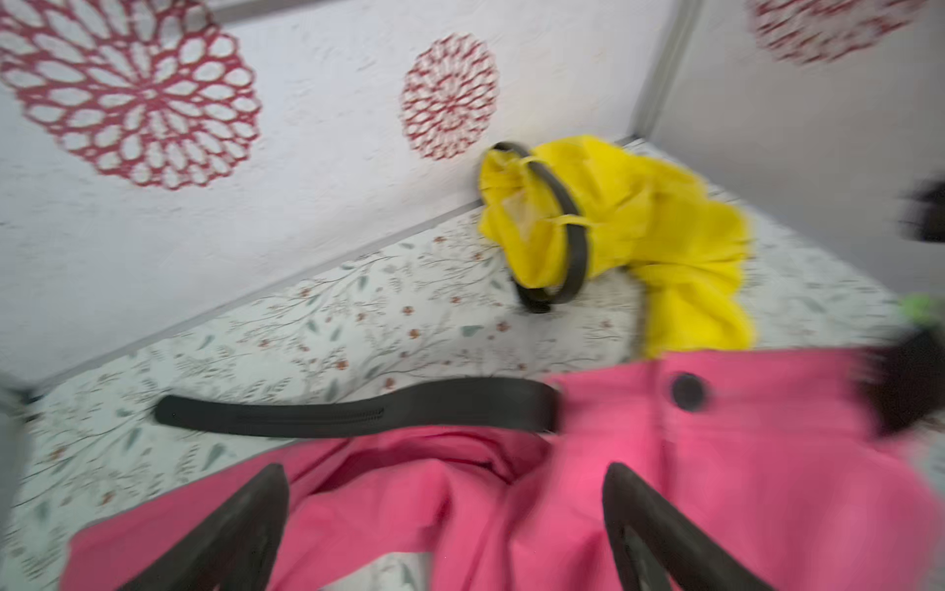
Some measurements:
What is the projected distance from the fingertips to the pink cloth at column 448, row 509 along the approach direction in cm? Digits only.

13.0

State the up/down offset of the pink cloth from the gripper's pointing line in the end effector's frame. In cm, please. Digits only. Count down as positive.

+22.5

